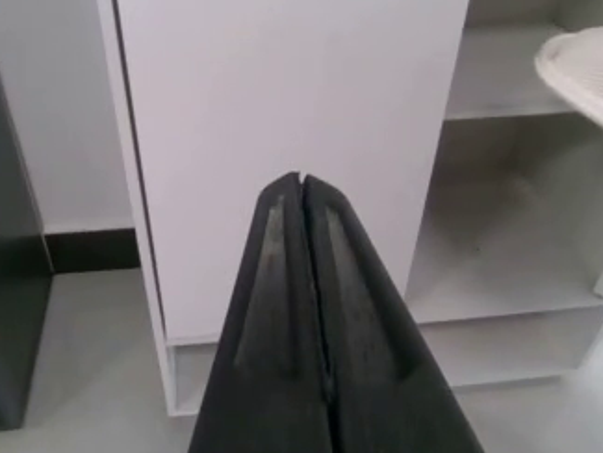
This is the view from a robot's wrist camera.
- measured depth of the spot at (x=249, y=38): 41.5 cm
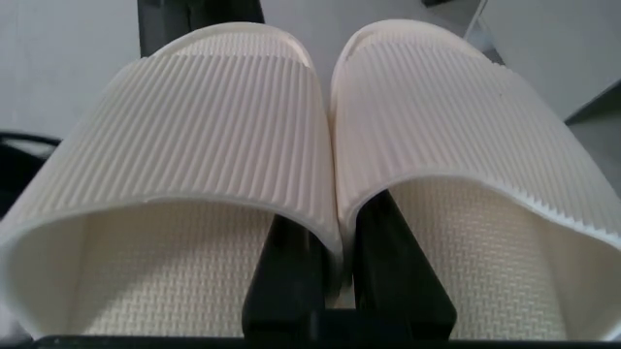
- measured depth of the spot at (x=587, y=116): 53.3 cm
